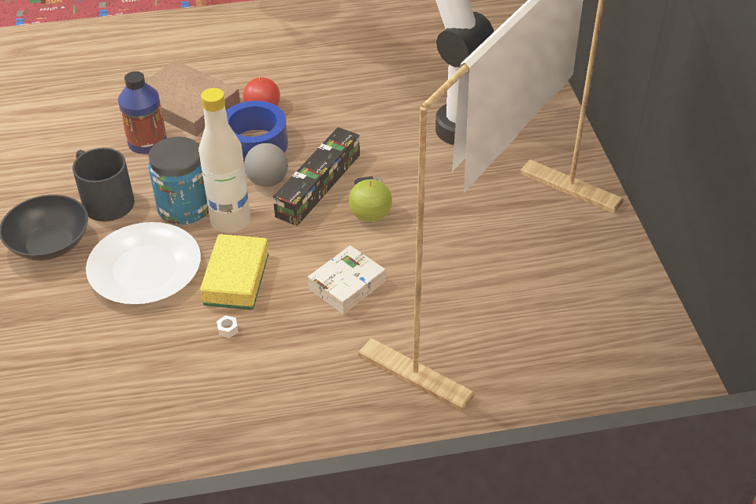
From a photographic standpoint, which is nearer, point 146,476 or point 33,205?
point 146,476

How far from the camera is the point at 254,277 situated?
1.472 meters

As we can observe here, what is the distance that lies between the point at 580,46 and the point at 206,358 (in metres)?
0.807

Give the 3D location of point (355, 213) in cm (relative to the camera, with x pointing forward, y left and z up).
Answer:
(157.0, 3.3, 5.7)

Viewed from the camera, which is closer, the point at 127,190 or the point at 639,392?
the point at 639,392

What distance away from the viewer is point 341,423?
1342 mm

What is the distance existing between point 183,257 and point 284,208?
6.50 inches

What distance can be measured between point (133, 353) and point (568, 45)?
69.2cm

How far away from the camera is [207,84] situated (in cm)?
178.6

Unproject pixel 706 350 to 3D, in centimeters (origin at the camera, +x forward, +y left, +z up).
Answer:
(141.8, -43.6, -13.0)

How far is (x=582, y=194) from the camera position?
1.618 m

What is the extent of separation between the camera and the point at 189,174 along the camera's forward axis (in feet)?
5.021

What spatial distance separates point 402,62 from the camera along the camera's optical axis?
1.876 meters

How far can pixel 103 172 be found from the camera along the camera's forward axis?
5.338ft

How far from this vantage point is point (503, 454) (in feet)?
3.929

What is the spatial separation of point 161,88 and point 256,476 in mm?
837

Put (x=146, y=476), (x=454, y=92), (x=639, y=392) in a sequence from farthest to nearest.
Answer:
1. (x=454, y=92)
2. (x=639, y=392)
3. (x=146, y=476)
